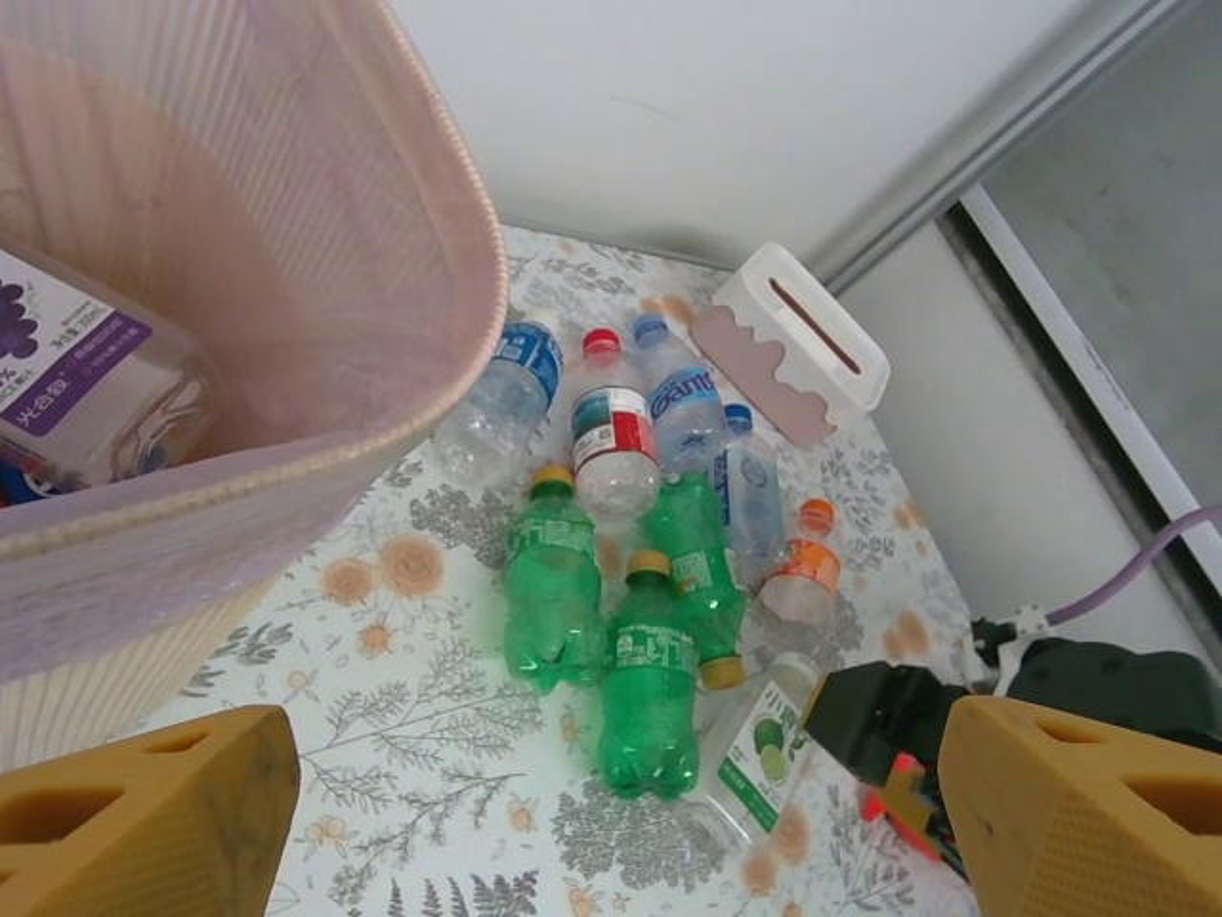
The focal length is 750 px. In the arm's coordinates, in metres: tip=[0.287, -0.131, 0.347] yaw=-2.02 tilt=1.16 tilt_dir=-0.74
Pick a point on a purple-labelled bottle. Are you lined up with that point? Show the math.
Purple-labelled bottle: at (77, 365)
Spot straight below the gripper: below the image
Gap right in the image ≈ -0.106 m
Gap up in the image ≈ 0.149 m
Image right, in the arm's axes = (cos(yaw), sin(yaw)) = (cos(-2.02), sin(-2.02)) = (-0.434, -0.901)
Image up, in the arm's axes = (-sin(yaw), cos(yaw)) = (0.901, -0.434)
Move = gap right × image right + gap up × image up = -0.106 × (-0.434, -0.901) + 0.149 × (0.901, -0.434) = (0.180, 0.031) m
New position = tip + move = (0.287, -0.131) + (0.180, 0.031) = (0.467, -0.100) m
Length of the move = √(0.180² + 0.031²) = 0.183 m
Lined up (within 0.02 m)? 0.183 ≥ 0.02, so no
